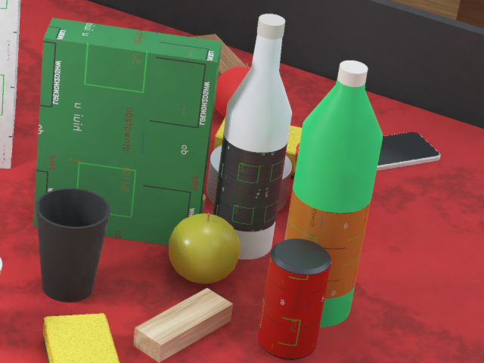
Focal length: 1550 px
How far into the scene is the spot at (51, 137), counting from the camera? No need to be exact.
roughly 180 centimeters
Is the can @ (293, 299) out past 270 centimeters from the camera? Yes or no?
no
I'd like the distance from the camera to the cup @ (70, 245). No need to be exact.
roughly 170 centimeters
